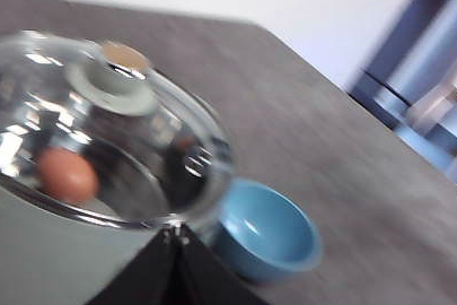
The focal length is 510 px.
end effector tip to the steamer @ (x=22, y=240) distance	21.8 cm
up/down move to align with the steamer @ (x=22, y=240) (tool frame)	down 10.3 cm
